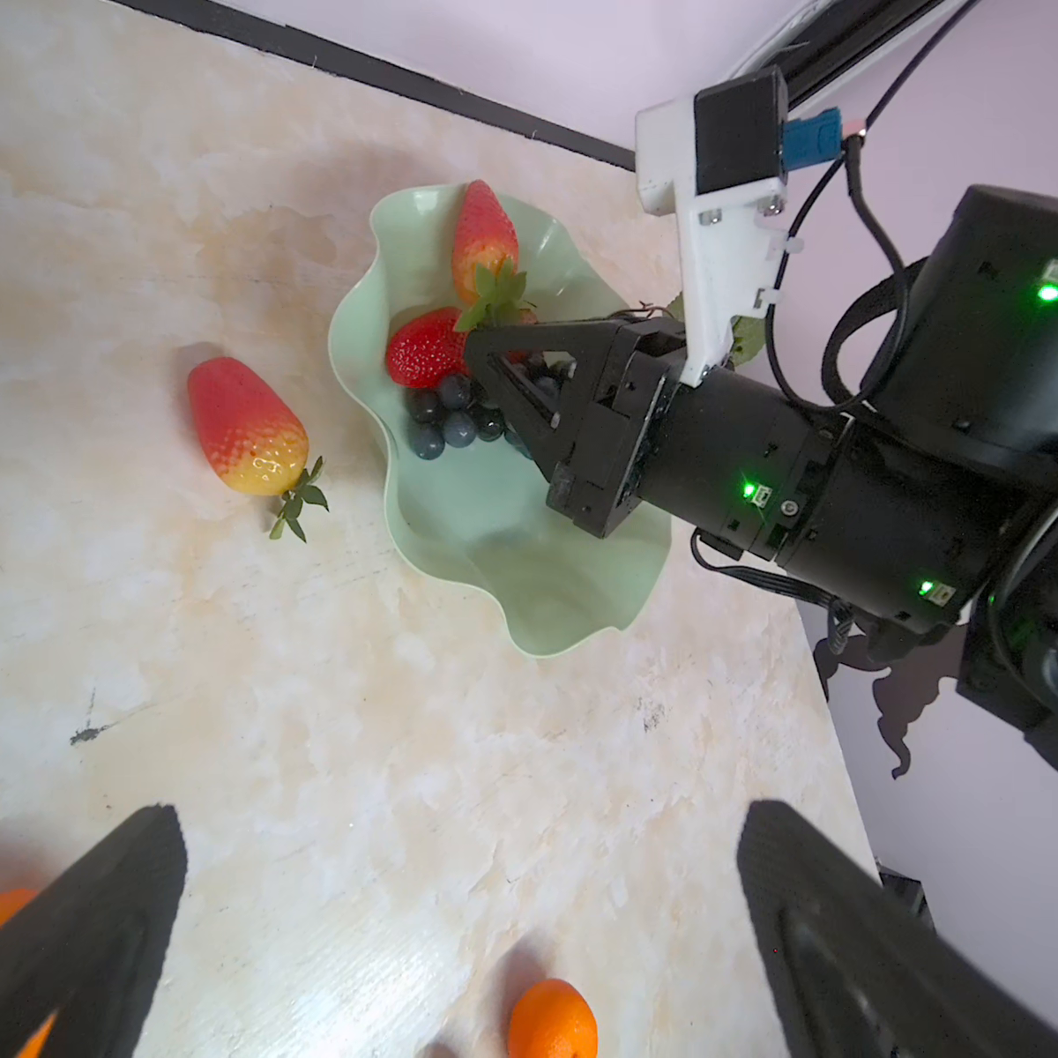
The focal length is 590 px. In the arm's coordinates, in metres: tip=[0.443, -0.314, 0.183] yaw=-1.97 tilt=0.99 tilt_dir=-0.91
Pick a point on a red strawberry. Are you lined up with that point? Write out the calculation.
Red strawberry: pixel (427, 346)
Spot straight below the gripper: (179, 782)
Error right in the image ≈ 0.080 m
Error up in the image ≈ 0.188 m
Image right, in the arm's axes = (cos(yaw), sin(yaw)) = (cos(-1.97), sin(-1.97)) = (-0.389, -0.921)
Image up, in the arm's axes = (-sin(yaw), cos(yaw)) = (0.921, -0.389)
Move = error right × image right + error up × image up = 0.080 × (-0.389, -0.921) + 0.188 × (0.921, -0.389) = (0.142, -0.147) m
New position = tip + move = (0.443, -0.314) + (0.142, -0.147) = (0.585, -0.461) m
Length of the move = √(0.142² + (-0.147)²) = 0.204 m
Lined up (within 0.02 m)? 0.204 ≥ 0.02, so no
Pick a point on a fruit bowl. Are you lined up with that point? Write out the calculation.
Fruit bowl: pixel (474, 526)
Spot straight below the gripper: (179, 782)
Error right in the image ≈ 0.138 m
Error up in the image ≈ 0.119 m
Image right, in the arm's axes = (cos(yaw), sin(yaw)) = (cos(-1.97), sin(-1.97)) = (-0.389, -0.921)
Image up, in the arm's axes = (-sin(yaw), cos(yaw)) = (0.921, -0.389)
Move = error right × image right + error up × image up = 0.138 × (-0.389, -0.921) + 0.119 × (0.921, -0.389) = (0.056, -0.173) m
New position = tip + move = (0.443, -0.314) + (0.056, -0.173) = (0.499, -0.487) m
Length of the move = √(0.056² + (-0.173)²) = 0.182 m
Lined up (within 0.02 m)? 0.182 ≥ 0.02, so no
